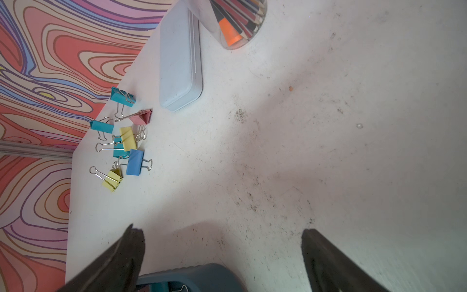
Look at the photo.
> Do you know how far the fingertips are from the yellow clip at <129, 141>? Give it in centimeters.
36.5 cm.
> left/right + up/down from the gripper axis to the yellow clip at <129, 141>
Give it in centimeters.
22.5 cm to the left; 7.2 cm down.
